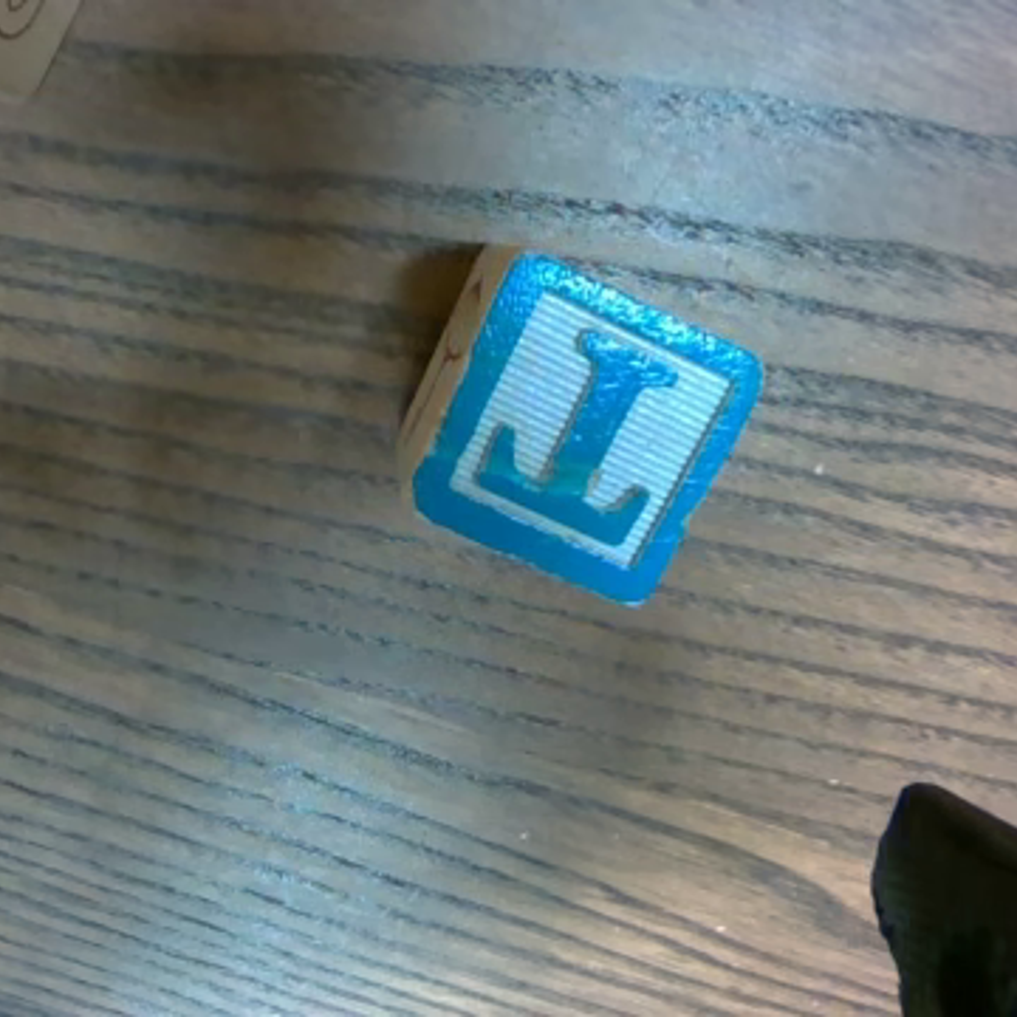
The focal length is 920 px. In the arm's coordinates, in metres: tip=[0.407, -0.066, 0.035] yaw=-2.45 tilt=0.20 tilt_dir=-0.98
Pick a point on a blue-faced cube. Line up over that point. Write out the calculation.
Blue-faced cube: at (583, 425)
Where the gripper would land: (381, 667)
Gap right in the picture ≈ 0.021 m
Gap up in the picture ≈ 0.041 m
Picture right, in the arm's axes = (cos(yaw), sin(yaw)) = (cos(-2.45), sin(-2.45)) = (-0.770, -0.638)
Picture up, in the arm's axes = (-sin(yaw), cos(yaw)) = (0.638, -0.770)
Move = gap right × picture right + gap up × picture up = 0.021 × (-0.770, -0.638) + 0.041 × (0.638, -0.770) = (0.010, -0.045) m
Goal = tip + move = (0.407, -0.066) + (0.010, -0.045) = (0.417, -0.111) m
Distance to move = √(0.010² + (-0.045)²) = 0.046 m
Lined up before moving (within 0.02 m)? 0.046 ≥ 0.02, so no
